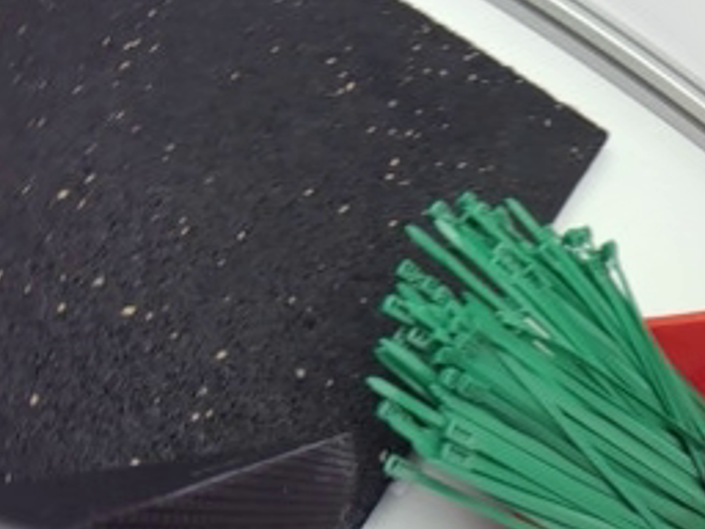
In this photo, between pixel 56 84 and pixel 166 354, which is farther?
pixel 56 84

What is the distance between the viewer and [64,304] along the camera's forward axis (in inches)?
12.86

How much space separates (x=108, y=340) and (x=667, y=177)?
0.43m

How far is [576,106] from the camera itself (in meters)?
0.49

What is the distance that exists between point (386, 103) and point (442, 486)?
27.7cm

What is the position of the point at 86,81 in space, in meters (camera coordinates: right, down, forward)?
(-0.195, -0.125, 0.402)

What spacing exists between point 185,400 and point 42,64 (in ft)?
0.89

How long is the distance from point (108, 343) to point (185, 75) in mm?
194

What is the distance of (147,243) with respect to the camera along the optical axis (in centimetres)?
35.2

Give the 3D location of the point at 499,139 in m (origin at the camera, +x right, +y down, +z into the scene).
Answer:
(0.102, -0.090, 0.432)

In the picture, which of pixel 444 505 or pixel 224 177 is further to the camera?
pixel 224 177

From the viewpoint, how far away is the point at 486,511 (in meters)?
0.24

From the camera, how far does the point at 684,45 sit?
0.48m

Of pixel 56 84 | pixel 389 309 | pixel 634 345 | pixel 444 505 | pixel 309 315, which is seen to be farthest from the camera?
pixel 56 84

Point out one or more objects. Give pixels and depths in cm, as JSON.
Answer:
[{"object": "black speckled mat", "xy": [42, 210], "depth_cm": 35.1}]

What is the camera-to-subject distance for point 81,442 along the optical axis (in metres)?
0.29

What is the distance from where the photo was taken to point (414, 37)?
47.1cm

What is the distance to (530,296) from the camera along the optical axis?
0.27 metres
